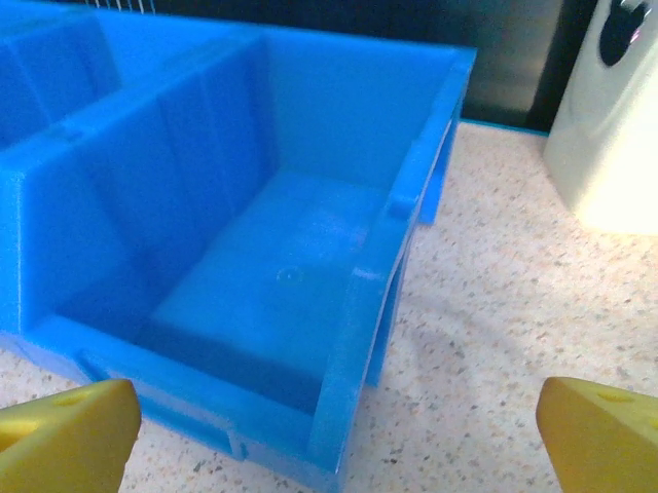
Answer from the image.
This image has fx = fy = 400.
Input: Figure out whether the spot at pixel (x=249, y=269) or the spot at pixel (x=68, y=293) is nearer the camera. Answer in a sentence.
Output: The spot at pixel (x=68, y=293) is the nearer one.
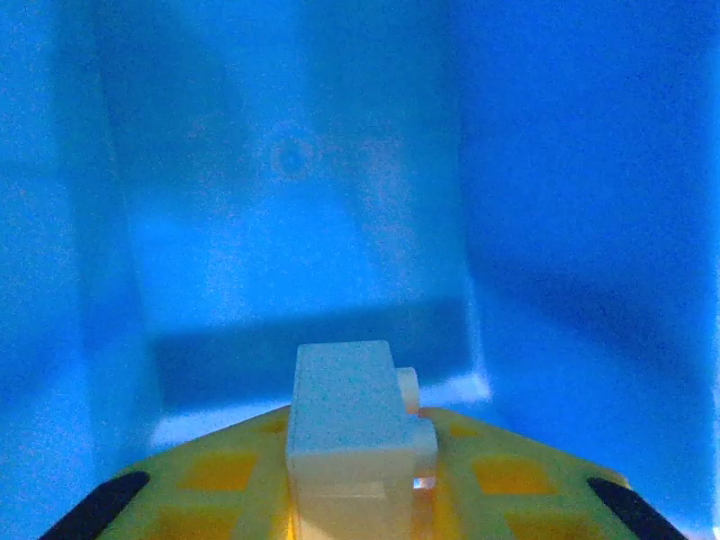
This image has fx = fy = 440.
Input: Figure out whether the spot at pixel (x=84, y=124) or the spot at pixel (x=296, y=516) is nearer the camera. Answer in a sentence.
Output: The spot at pixel (x=296, y=516) is the nearer one.
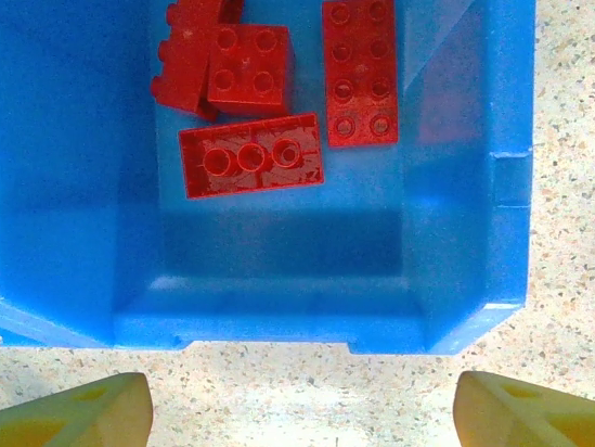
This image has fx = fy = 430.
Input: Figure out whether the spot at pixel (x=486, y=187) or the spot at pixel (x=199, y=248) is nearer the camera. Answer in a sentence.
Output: The spot at pixel (x=486, y=187) is the nearer one.
